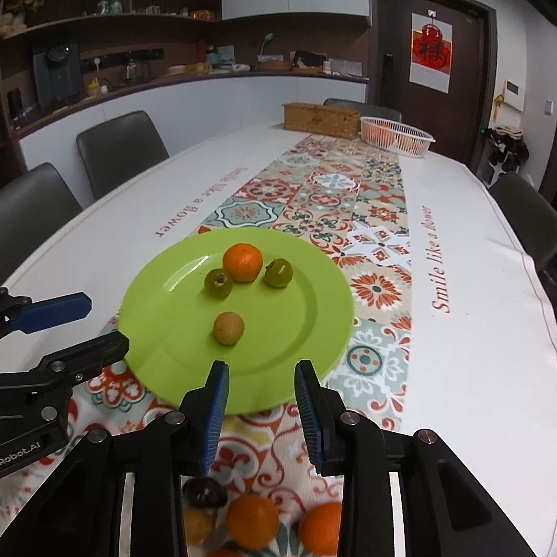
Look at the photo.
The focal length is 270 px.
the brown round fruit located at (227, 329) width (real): 0.024 m
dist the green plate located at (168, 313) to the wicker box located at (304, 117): 0.831 m
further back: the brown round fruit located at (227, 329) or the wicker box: the wicker box
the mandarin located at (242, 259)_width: 0.039 m
